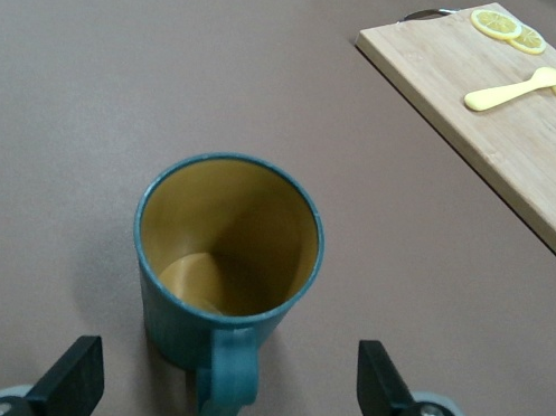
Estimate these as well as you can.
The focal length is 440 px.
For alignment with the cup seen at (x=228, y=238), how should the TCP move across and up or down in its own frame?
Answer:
Aligning the claw with the cup seen at (x=228, y=238) in the gripper frame takes 0.8 centimeters left and 2.9 centimeters up.
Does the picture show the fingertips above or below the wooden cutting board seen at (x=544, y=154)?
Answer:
In the picture, the fingertips are below the wooden cutting board seen at (x=544, y=154).
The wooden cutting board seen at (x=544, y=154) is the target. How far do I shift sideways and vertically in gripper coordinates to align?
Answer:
To center the wooden cutting board seen at (x=544, y=154) on the tool axis, the gripper moves 26.8 centimeters right and 8.2 centimeters up.
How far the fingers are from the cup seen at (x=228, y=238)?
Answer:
The straight-line distance between the gripper tips and the cup seen at (x=228, y=238) is 10.8 centimeters.
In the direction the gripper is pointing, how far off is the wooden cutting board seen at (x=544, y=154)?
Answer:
The fingertips would come level with the wooden cutting board seen at (x=544, y=154) after a forward move of 23.2 centimeters.
